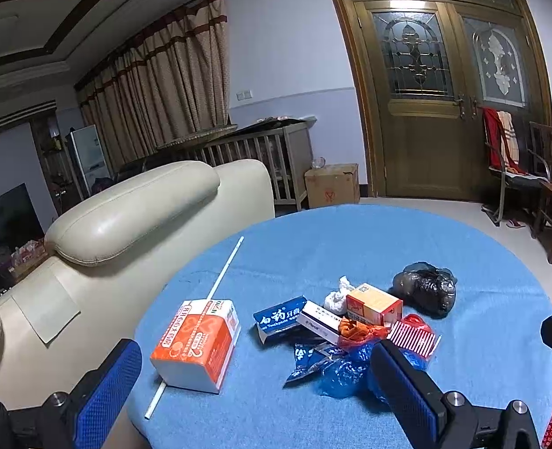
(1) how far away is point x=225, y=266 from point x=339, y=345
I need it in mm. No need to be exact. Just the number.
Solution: 396
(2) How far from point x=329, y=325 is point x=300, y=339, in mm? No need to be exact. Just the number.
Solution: 63
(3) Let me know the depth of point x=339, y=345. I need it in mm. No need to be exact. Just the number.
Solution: 342
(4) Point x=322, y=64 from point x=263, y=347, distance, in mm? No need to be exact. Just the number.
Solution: 2673
